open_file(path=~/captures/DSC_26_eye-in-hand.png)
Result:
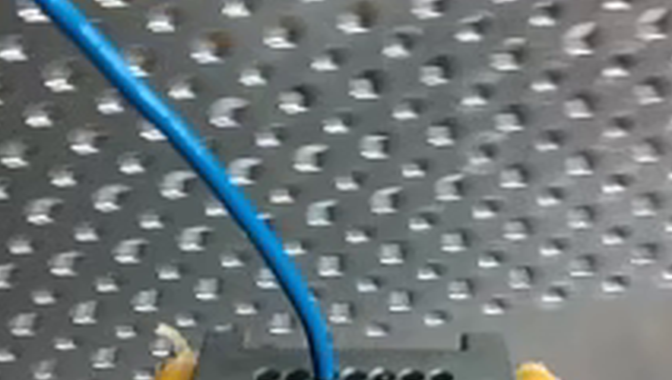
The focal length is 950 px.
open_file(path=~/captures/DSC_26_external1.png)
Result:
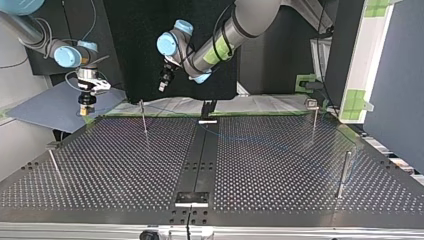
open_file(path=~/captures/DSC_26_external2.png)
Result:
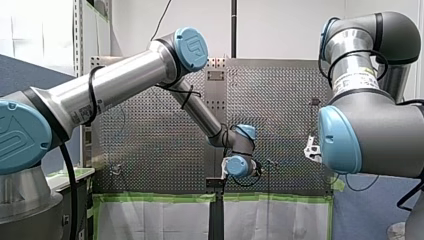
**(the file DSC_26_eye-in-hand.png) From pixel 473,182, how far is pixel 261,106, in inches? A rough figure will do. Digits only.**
3

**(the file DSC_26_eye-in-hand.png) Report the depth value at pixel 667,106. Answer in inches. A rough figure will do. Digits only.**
11

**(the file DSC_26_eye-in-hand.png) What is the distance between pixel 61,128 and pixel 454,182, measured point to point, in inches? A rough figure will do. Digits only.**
5

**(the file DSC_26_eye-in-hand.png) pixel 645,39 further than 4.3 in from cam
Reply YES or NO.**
YES

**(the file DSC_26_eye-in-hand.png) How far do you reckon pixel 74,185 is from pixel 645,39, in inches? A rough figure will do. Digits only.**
7

